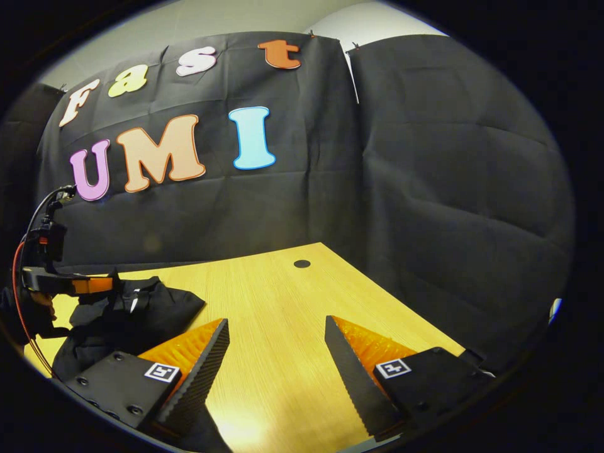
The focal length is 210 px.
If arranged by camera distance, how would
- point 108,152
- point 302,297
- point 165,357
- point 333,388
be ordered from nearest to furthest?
point 165,357 → point 333,388 → point 302,297 → point 108,152

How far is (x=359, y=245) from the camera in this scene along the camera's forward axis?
3.203ft

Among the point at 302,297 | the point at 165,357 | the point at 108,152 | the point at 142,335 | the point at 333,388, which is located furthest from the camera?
the point at 108,152

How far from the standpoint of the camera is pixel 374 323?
35.7cm

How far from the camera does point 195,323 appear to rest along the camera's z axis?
1.172 ft

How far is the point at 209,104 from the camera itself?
2.093 feet

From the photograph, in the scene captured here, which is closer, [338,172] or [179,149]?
[179,149]

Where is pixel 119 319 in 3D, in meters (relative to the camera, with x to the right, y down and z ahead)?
(-0.423, 0.242, 0.295)

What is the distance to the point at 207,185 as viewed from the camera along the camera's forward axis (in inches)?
28.64

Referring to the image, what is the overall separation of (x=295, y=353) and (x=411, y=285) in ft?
2.209

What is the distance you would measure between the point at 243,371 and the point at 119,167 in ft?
3.072

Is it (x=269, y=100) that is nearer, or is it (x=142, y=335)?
(x=142, y=335)

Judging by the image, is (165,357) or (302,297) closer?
(165,357)

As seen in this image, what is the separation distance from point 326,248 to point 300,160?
1.321ft

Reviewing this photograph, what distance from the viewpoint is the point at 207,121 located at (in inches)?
25.90

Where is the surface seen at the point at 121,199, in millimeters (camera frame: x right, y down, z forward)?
(-744, -157, 620)

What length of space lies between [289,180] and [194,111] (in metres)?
0.516

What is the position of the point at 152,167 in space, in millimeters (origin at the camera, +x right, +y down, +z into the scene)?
(-575, -291, 639)

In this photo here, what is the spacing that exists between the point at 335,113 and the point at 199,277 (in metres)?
0.900

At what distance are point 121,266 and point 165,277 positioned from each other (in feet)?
1.272

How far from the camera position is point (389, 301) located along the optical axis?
0.426 m

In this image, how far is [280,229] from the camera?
2.746ft

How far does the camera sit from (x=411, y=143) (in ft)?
2.095
